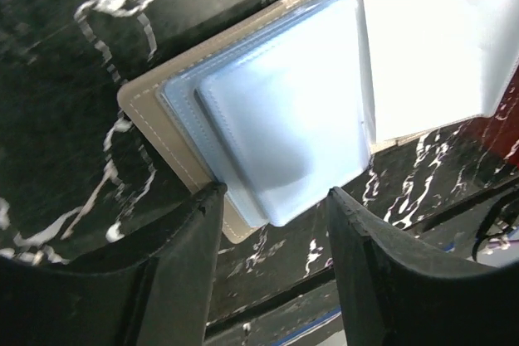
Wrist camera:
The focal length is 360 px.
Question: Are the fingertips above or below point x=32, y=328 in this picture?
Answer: In the picture, the fingertips are above point x=32, y=328.

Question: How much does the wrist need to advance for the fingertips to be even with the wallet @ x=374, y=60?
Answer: 1.4 in ahead.

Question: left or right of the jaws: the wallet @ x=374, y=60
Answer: Right, no doubt.

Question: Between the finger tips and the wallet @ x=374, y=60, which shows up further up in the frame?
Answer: The wallet @ x=374, y=60 is further up in the frame.

